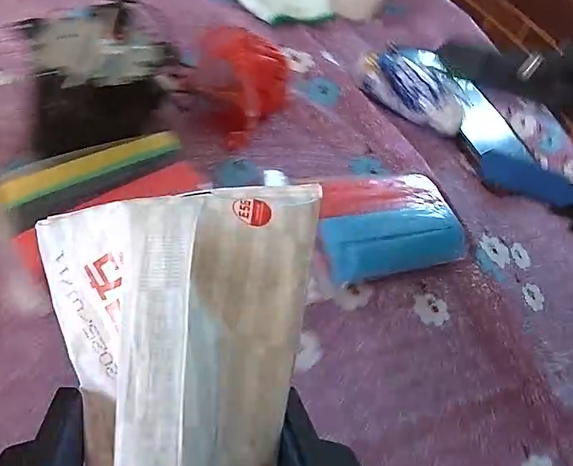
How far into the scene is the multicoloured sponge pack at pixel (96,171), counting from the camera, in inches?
7.6
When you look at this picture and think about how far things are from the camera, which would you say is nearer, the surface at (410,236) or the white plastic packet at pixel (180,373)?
white plastic packet at pixel (180,373)
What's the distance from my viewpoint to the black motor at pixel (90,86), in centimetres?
18.2
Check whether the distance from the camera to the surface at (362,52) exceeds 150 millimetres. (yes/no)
yes
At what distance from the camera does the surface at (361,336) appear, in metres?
0.208
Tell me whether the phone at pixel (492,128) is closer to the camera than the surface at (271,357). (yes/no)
no
